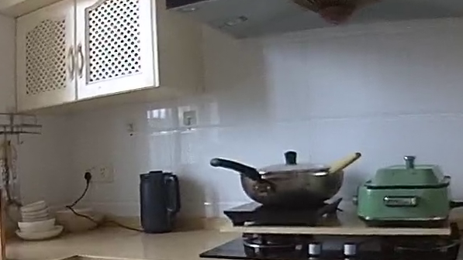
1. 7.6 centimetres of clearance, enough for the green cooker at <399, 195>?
no
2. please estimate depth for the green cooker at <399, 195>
120.1 centimetres
